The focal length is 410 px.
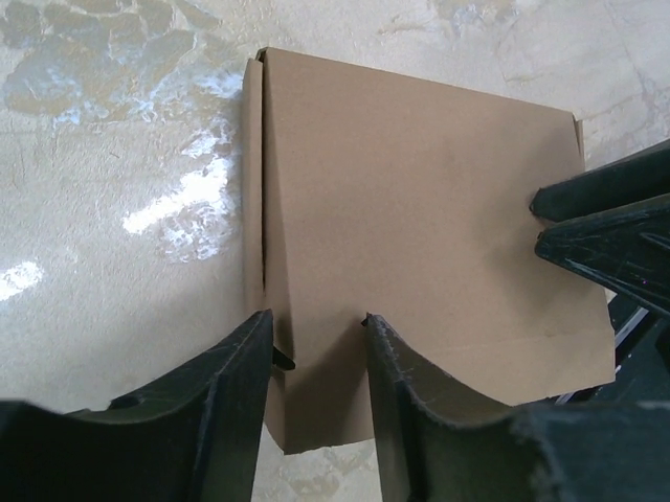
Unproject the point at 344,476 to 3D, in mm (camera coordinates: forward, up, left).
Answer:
(210, -115, -2)

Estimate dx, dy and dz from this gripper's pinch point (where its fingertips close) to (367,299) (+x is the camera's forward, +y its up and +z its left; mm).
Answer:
(11, 7, -18)

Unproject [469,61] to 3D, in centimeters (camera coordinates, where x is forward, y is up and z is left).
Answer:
(25.8, 12.3, -8.1)

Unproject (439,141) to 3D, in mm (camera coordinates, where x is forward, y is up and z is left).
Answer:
(197, 54, -47)

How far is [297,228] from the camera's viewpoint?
0.15 metres

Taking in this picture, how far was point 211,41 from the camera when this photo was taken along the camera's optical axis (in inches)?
7.67

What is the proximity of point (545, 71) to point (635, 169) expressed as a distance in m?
0.13

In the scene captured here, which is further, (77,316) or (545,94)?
(545,94)

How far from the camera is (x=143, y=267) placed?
178 millimetres

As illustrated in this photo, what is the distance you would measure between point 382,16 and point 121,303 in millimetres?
207

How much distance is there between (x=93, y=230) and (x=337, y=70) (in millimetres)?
126

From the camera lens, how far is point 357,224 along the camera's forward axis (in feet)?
0.54

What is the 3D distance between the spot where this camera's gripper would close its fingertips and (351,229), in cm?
3.9

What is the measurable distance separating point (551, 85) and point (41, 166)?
30.9cm

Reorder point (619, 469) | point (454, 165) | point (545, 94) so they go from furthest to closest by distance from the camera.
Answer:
point (545, 94) > point (454, 165) > point (619, 469)

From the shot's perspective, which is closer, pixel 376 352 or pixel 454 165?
pixel 376 352

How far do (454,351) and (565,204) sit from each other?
102mm

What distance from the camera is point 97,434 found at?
42 millimetres

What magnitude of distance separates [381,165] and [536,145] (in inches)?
4.24

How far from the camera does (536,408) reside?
1.33 inches

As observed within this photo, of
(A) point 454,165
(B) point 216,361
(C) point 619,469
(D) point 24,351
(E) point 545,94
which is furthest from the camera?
(E) point 545,94

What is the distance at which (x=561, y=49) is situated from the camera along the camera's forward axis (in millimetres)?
292

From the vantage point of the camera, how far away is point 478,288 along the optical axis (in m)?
0.19

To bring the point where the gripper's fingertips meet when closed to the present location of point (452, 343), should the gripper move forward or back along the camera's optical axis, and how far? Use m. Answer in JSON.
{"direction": "forward", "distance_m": 0.024}

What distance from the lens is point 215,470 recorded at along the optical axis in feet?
0.24

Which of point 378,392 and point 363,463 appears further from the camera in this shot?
point 363,463

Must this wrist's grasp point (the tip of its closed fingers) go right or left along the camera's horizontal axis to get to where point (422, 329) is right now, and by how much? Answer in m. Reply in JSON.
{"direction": "right", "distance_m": 0.041}
